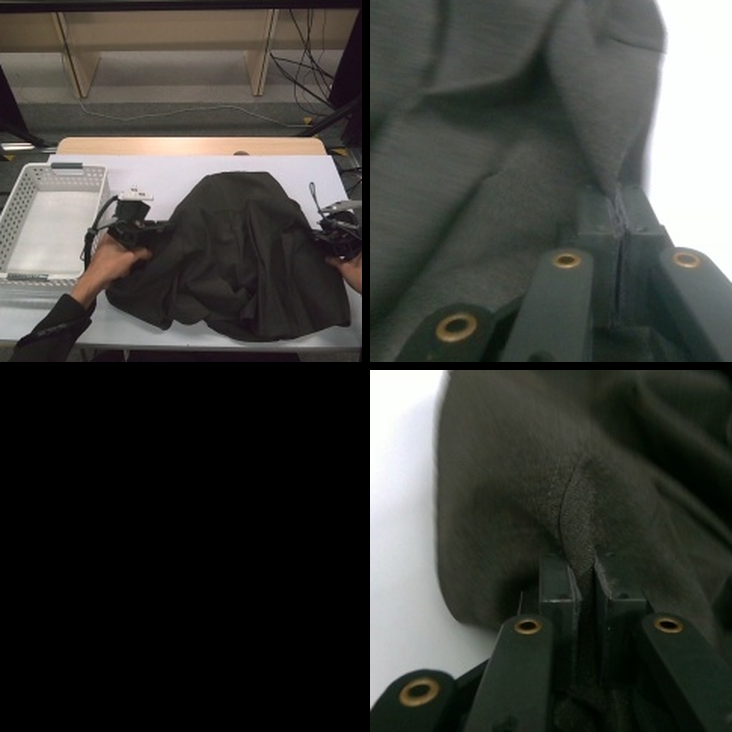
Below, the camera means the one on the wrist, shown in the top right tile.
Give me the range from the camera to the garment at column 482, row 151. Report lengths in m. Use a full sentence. Measured from the camera, the garment at column 482, row 151 is 0.136m away.
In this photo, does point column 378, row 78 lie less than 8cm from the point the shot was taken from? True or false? false
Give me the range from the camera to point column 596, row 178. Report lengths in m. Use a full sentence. From the viewpoint of this photo, point column 596, row 178 is 0.111m away.
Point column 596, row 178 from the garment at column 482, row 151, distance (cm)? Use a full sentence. The direct distance between point column 596, row 178 and the garment at column 482, row 151 works out to 5.0cm.
